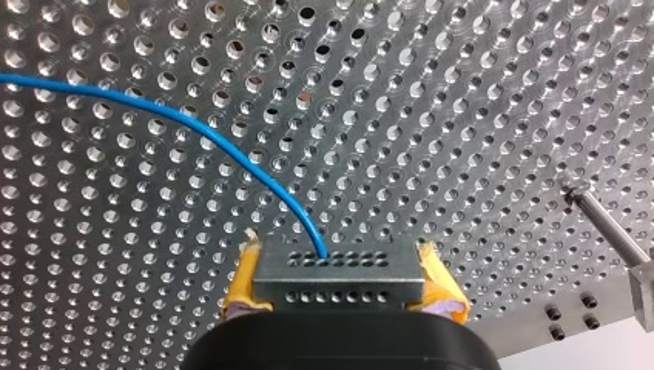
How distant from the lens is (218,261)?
1.053 ft

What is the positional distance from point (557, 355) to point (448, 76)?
0.301 meters

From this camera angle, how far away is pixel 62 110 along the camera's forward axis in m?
0.248

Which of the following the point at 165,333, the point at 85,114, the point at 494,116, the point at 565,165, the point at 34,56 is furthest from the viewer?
the point at 165,333

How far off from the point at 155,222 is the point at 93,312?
9.8 centimetres

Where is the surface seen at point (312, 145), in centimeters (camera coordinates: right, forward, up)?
(-1.0, 27.4, 3.1)

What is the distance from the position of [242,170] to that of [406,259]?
0.179m

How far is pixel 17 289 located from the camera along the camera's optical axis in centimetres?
31.8

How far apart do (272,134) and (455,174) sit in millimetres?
119

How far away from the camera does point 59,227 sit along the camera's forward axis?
29.2cm

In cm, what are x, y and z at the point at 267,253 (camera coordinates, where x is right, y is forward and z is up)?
(-1.6, 12.2, -1.5)

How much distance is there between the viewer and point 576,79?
10.37 inches

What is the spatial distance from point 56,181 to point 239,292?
212 millimetres

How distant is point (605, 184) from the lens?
0.311m

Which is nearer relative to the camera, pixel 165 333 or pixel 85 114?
pixel 85 114

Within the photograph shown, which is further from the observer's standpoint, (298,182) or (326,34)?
(298,182)

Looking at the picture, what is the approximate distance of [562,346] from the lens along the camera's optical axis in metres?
0.414

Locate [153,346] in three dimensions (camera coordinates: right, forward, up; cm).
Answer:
(-13.8, 36.6, -11.6)

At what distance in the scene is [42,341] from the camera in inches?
13.84

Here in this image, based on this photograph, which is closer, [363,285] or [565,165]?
[363,285]

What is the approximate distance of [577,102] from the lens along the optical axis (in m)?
0.272

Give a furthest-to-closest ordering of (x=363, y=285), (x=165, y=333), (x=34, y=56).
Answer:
(x=165, y=333), (x=34, y=56), (x=363, y=285)

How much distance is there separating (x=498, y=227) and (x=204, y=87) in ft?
0.707
